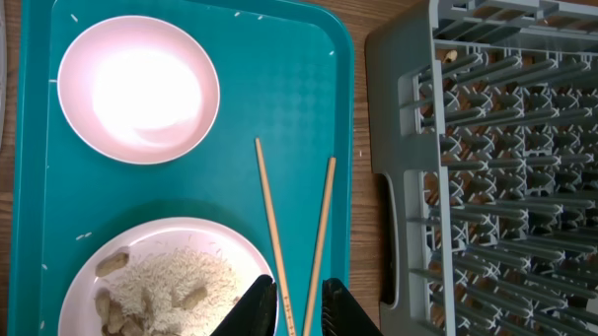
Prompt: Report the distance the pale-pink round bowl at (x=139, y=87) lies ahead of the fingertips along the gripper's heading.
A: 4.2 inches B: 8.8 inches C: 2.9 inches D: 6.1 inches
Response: B

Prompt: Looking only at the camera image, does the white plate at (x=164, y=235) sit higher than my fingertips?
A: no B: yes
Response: B

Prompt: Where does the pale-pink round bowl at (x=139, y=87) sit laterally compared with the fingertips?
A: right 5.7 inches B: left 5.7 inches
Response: B

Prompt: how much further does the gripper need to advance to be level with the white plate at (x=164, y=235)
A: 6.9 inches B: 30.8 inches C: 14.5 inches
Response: A

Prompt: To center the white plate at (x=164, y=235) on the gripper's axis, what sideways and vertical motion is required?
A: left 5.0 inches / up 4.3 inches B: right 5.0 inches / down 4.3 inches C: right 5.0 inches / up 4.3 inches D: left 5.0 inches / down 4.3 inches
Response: D

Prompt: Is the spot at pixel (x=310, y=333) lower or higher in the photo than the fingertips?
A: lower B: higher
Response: A

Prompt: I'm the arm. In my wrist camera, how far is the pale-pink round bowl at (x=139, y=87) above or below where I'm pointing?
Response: Up 0.8 inches.

